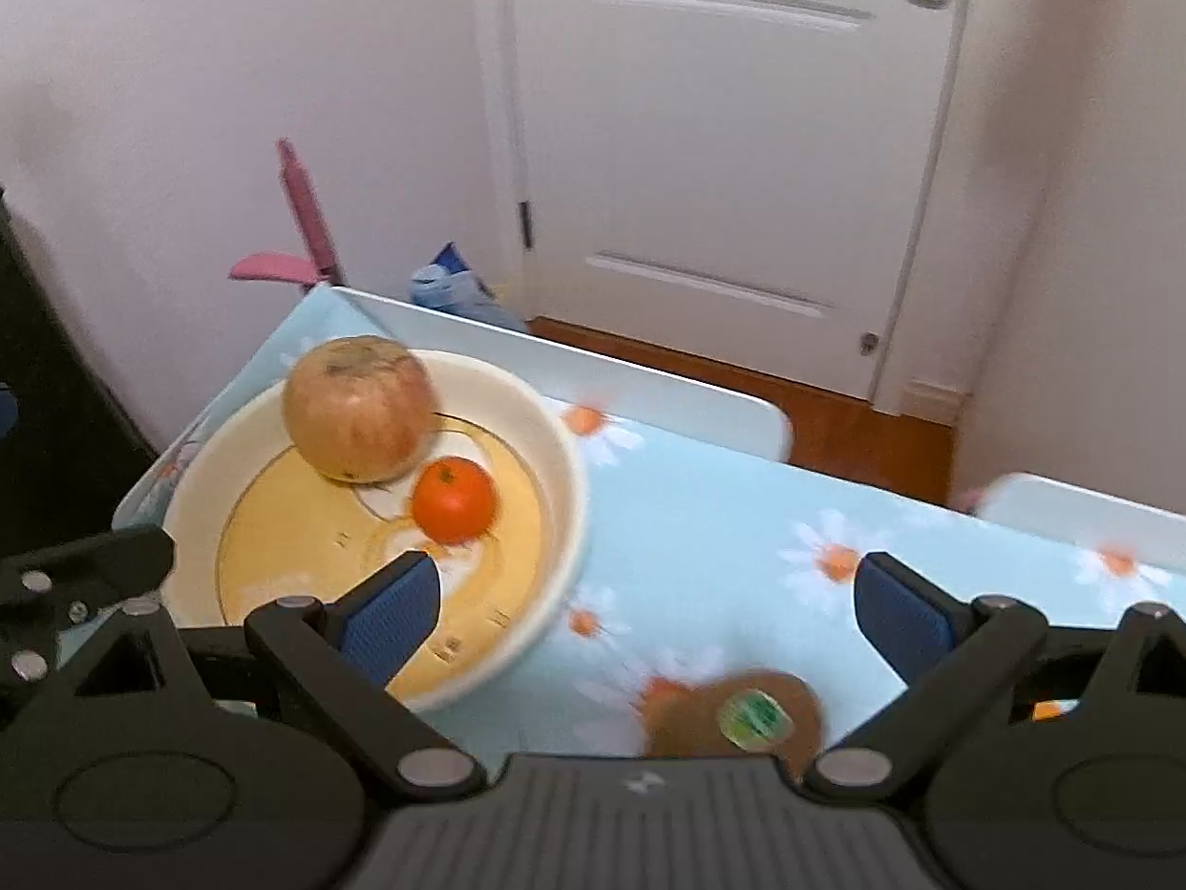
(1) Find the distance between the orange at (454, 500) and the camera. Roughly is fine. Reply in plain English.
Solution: I'd estimate 0.30 m.
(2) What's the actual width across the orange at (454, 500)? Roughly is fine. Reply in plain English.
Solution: Something like 0.04 m.
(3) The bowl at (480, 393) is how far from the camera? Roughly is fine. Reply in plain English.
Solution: Roughly 0.35 m from the viewpoint.
